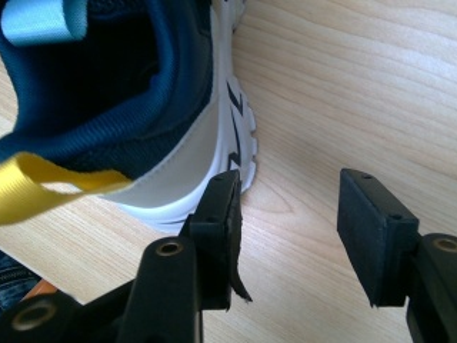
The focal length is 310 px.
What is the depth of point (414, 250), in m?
0.073
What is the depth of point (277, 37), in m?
0.175
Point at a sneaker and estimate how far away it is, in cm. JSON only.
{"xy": [133, 106], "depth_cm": 9.2}
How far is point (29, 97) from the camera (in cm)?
11.1
